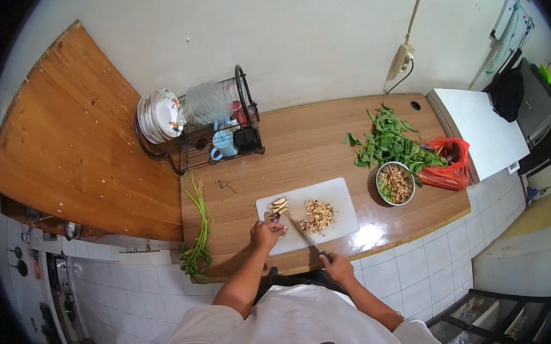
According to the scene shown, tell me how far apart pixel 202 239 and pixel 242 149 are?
0.431 m

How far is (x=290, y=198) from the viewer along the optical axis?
76.6 centimetres

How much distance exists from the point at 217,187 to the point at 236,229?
20.0cm

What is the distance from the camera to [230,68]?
2.287 ft

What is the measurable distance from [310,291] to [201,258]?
49.6cm

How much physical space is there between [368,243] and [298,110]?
67.2 centimetres

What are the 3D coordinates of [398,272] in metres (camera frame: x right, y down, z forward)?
(0.932, 0.768, 1.137)

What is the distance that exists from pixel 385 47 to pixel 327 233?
851 mm

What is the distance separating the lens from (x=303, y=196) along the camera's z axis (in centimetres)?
76.6

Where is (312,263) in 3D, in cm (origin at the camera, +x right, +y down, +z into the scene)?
(13.9, 34.7, 67.8)

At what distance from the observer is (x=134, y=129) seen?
21.96 inches

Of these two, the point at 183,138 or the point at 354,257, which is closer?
the point at 354,257

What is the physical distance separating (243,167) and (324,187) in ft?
1.155

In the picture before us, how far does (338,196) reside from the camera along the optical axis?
0.746 meters

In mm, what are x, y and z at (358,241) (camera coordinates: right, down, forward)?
(318, 269, 676)

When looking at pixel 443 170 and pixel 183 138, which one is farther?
pixel 183 138

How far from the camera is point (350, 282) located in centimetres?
46.9

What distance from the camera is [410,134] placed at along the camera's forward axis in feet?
2.552

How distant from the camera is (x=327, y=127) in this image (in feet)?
2.784

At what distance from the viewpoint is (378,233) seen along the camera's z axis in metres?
0.672
